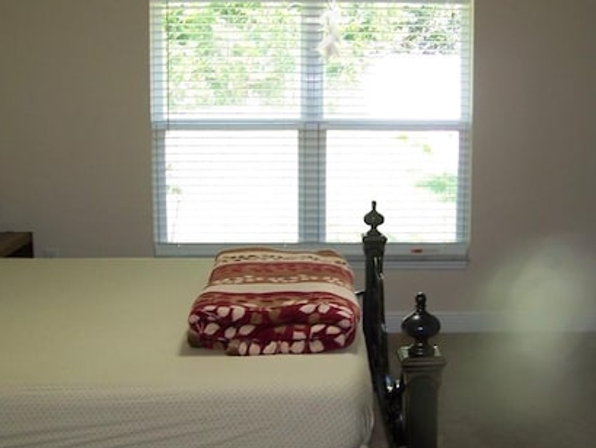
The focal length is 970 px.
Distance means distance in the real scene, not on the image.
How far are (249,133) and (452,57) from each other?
1192mm

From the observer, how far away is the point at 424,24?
17.4ft

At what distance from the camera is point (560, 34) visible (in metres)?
5.30

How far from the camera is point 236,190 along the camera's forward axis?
543 centimetres

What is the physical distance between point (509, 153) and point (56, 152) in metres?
2.50

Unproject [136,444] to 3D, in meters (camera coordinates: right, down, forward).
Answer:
(-0.40, 0.55, 2.43)

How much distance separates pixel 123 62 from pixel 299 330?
3029mm

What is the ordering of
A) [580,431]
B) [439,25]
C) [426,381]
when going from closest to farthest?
1. [426,381]
2. [580,431]
3. [439,25]

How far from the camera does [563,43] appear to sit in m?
5.31

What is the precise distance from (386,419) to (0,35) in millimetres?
3437

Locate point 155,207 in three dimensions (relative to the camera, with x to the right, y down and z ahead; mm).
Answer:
(-791, -89, 5452)

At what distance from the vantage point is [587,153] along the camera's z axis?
5.41 meters

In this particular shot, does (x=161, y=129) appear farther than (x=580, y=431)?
Yes

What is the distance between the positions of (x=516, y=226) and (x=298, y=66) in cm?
152

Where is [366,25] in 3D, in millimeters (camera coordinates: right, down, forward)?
(373, -1079, 5304)

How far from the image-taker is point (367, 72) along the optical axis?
534 cm

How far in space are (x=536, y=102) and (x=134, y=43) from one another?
2222 mm

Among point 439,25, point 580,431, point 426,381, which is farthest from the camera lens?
point 439,25

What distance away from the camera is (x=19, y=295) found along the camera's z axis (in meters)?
3.56

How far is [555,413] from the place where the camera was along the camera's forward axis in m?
4.16

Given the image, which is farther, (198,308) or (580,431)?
(580,431)

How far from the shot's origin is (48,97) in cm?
536
